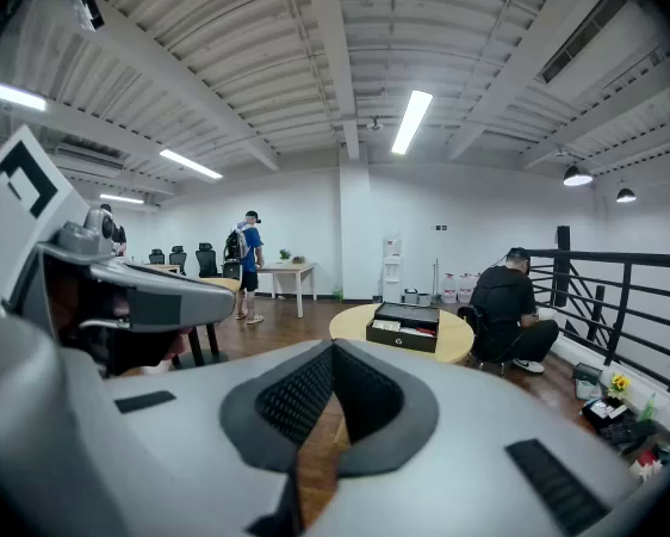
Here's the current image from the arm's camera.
Input: Which is the far one, the spot at pixel x=271, y=158 or the box at x=405, y=326? Answer in JSON.
Output: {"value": "spot at pixel x=271, y=158"}
Input: What's the depth to the spot at pixel x=410, y=272 in m? Answer in JSON.
Output: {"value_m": 3.16}
Input: Quick one: depth of the spot at pixel x=285, y=269 in m? Answer in JSON.
Output: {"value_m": 2.58}
